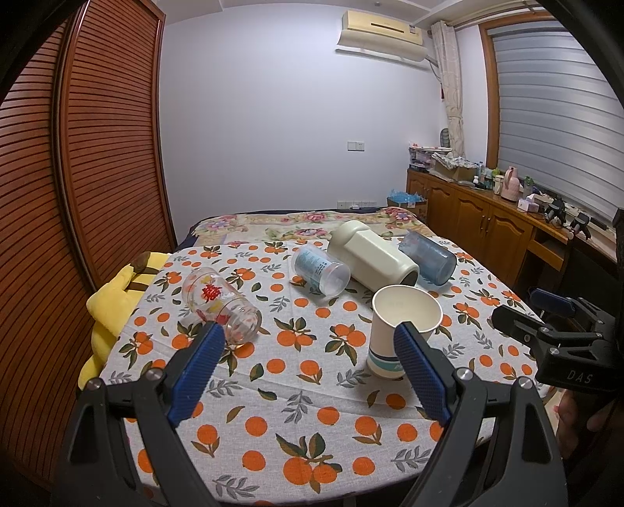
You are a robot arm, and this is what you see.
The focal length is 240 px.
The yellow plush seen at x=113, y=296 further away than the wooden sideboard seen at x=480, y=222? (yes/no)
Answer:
no
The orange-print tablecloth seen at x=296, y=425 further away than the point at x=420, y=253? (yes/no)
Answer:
no
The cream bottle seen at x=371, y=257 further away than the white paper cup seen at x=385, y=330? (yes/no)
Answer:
yes
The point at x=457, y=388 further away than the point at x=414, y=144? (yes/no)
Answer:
no
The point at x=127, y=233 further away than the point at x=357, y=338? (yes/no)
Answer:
yes
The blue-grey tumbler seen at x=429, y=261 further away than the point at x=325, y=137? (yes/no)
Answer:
no
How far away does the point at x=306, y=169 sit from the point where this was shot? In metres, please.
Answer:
approximately 2.111m
